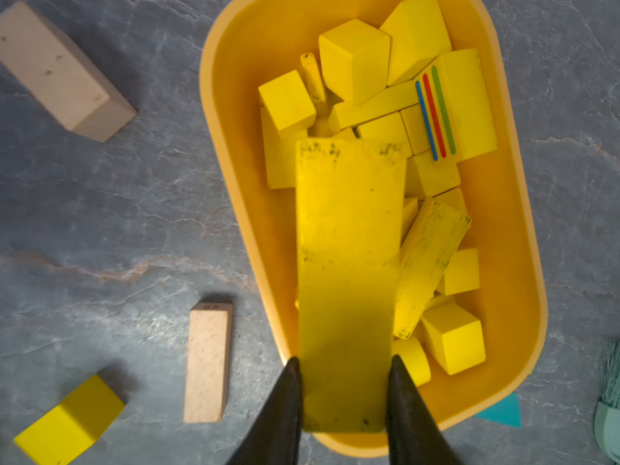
Is a small leftward camera yaw a good way to centre the smaller cube located at (452, 328)? no
To shove the smaller cube located at (452, 328) toward the middle of the image, which side of it do you press on, left or right? right
Which would a lidar pulse from the camera bounce back from sooner: the yellow bar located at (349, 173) or the smaller cube located at (452, 328)? the yellow bar
If you set aside whichever of the smaller cube located at (452, 328) and the yellow bar is farther from the camera, is the yellow bar what remains? yes
